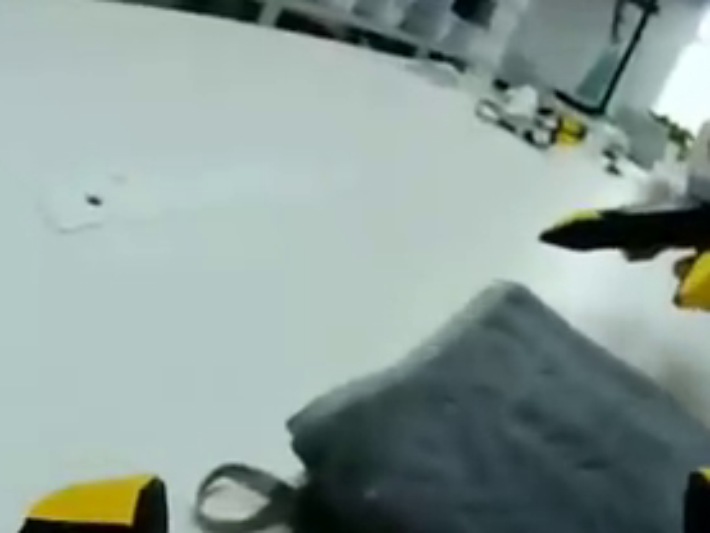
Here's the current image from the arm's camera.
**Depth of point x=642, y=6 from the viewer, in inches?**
71.8 in

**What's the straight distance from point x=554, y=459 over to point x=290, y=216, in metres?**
0.253 m

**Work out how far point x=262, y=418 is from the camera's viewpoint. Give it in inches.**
8.4 in

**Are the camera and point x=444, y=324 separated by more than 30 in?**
no

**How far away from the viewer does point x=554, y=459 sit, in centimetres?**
17.4 cm

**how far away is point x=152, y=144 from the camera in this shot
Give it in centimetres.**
38.4 cm

